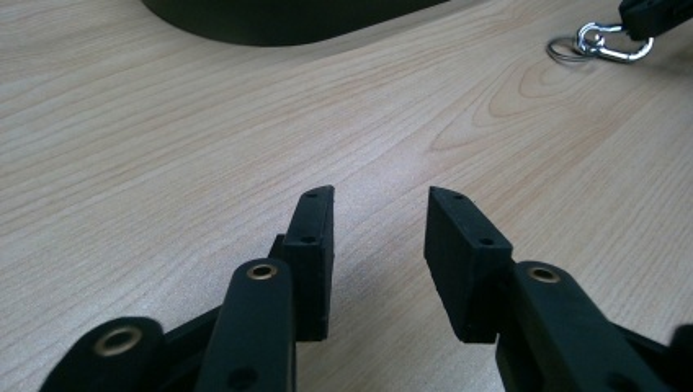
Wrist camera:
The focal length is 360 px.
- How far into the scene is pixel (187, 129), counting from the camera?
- About 15.1 centimeters from the camera.
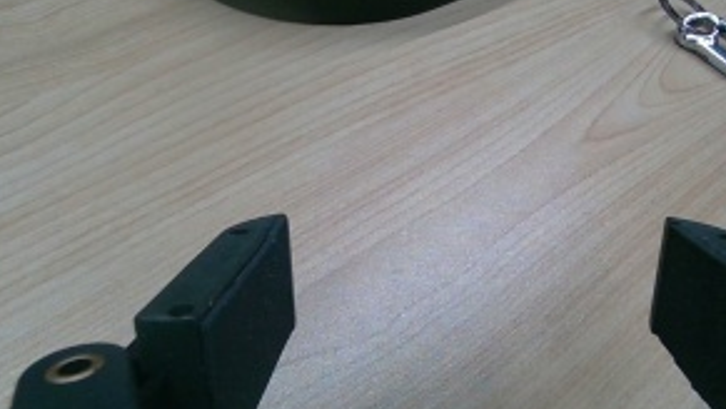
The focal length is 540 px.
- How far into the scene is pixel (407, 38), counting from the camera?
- About 21.8 centimeters from the camera.
